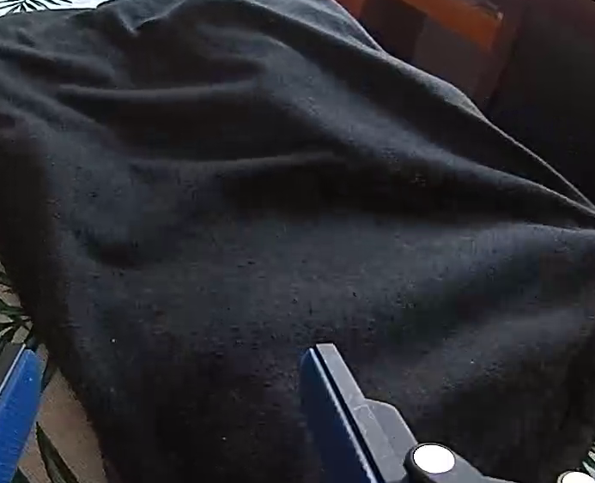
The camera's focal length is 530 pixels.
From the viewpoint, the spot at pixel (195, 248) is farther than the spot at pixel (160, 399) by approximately 38 millimeters.
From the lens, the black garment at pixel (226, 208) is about 190 millimeters away.
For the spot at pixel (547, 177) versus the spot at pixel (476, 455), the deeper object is the spot at pixel (547, 177).
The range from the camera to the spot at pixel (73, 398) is 143 millimeters.
